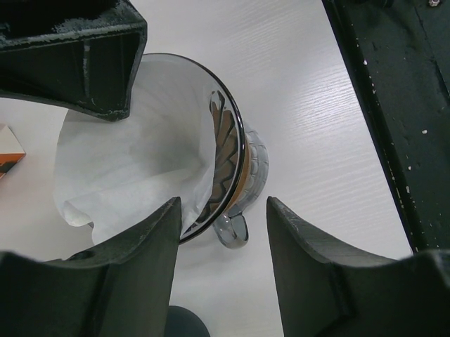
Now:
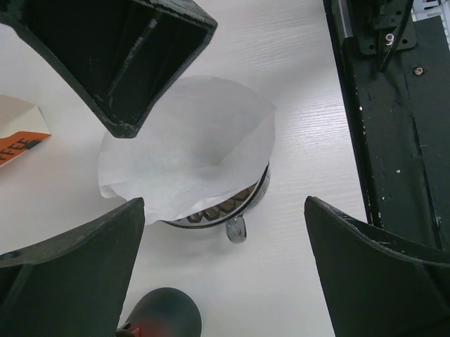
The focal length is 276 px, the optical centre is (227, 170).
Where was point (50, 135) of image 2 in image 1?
[25, 154]
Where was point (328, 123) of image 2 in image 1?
[328, 88]
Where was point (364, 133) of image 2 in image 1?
[374, 91]
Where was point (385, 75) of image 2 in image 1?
[391, 15]
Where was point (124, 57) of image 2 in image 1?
moved
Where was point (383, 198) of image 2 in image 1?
[410, 168]
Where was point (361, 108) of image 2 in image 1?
[365, 62]
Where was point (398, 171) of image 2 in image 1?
[424, 132]
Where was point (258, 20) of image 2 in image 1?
out of view
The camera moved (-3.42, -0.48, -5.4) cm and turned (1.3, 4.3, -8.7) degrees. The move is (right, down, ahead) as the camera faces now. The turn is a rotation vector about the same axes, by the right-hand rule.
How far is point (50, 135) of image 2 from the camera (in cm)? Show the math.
In image 1: (25, 154)
Lens distortion: small
With the camera's turn undone = (25, 154) rotated by (-1.3, -4.3, 8.7) degrees = (-3, 126)
Disparity in x = -3 - 50 = -53 px
Pixels from centre = -3 - 227 = -230 px
Depth = (focal length * move right - pixels from centre * move ahead) / disparity = (276 * (-3.42) - (-230) * (-5.4)) / (-53) = (-943.92 - 1242) / (-53) = -2185.92 / (-53) = 41.2 cm
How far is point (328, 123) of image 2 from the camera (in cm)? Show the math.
In image 1: (328, 88)
Lens distortion: small
With the camera's turn undone = (328, 88) rotated by (-1.3, -4.3, 8.7) degrees = (315, 111)
Disparity in x = 315 - 328 = -13 px
Pixels from centre = 315 - 227 = 88 px
Depth = (focal length * move right - pixels from centre * move ahead) / disparity = (276 * (-3.42) - 88 * (-5.4)) / (-13) = (-943.92 - (-475.2)) / (-13) = -468.72 / (-13) = 36.1 cm
